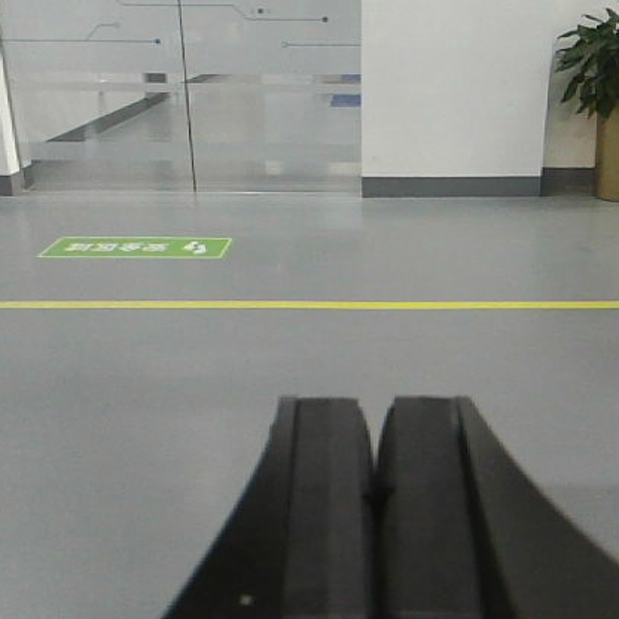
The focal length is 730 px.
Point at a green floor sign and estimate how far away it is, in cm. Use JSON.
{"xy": [72, 246], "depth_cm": 310.1}
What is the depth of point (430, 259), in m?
2.96
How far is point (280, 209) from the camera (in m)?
3.64
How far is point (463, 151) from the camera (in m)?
3.80
